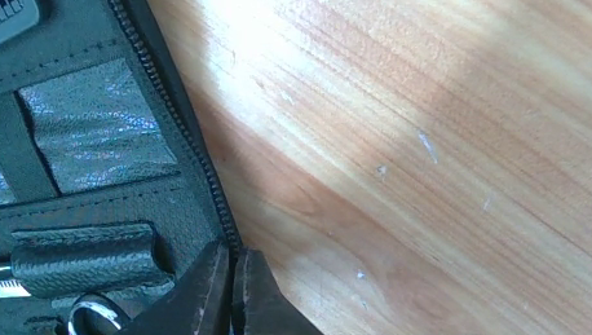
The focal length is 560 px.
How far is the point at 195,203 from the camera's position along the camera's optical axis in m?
0.14

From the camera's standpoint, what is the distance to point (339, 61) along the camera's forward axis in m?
0.12

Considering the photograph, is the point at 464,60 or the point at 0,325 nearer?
the point at 464,60

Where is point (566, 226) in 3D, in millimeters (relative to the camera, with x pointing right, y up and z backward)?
(58, -13, -123)

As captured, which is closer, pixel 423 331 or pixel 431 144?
pixel 431 144

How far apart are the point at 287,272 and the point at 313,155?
36mm

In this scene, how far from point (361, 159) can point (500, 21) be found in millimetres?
41

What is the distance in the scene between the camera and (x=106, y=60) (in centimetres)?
13.5

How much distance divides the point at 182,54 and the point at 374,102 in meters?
0.05

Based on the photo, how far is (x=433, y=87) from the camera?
0.392 feet

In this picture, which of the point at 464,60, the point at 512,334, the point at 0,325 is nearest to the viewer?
the point at 464,60

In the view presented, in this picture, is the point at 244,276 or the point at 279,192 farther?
the point at 279,192

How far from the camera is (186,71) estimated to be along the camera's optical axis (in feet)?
0.45

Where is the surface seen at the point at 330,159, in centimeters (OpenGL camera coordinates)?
(0.8, 0.2, -13.4)

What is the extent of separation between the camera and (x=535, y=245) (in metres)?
0.13

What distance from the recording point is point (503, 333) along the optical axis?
0.14 m

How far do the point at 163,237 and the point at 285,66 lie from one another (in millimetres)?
60

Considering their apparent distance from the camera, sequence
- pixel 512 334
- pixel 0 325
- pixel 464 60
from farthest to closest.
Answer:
pixel 0 325
pixel 512 334
pixel 464 60

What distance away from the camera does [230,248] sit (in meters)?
0.14

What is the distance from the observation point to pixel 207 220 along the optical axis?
14.6cm

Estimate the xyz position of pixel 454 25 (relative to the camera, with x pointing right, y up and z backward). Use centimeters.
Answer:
(3.1, 2.8, -11.3)

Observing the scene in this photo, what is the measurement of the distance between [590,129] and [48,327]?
0.552 ft
